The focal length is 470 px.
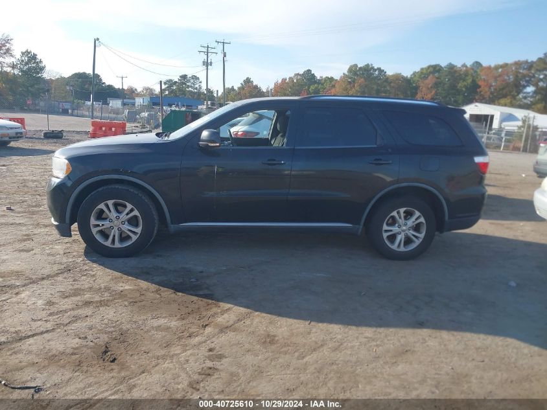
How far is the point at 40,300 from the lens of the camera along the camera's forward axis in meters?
4.20

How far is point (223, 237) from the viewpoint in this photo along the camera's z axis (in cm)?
632

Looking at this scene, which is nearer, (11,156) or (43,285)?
(43,285)

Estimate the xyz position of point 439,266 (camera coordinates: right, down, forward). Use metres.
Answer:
(1.98, 0.74, 5.59)

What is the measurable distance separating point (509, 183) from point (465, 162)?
843cm

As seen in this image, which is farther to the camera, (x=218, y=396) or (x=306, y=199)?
(x=306, y=199)

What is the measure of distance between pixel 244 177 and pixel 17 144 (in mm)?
16664

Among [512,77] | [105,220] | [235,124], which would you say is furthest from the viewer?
[512,77]

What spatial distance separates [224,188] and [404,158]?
217cm

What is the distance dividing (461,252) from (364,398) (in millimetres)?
3828

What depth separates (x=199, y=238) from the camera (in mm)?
6253

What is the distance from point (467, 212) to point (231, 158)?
2.97 metres

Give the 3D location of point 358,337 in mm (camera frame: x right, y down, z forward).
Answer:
(687, 1072, 3760)

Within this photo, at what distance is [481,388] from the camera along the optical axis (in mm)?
3132

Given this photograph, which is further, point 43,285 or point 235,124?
point 235,124

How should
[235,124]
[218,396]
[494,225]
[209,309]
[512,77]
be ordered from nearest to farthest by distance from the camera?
[218,396] < [209,309] < [235,124] < [494,225] < [512,77]

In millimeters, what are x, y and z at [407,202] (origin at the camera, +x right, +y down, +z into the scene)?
(1617, -31, 5607)

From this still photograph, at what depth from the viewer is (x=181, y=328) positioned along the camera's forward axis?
150 inches

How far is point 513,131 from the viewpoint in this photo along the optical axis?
105ft

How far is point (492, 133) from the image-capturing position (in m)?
33.6

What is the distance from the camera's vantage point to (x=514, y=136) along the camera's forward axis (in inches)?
1235

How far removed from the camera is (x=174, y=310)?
4117 millimetres

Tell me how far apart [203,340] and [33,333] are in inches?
52.0
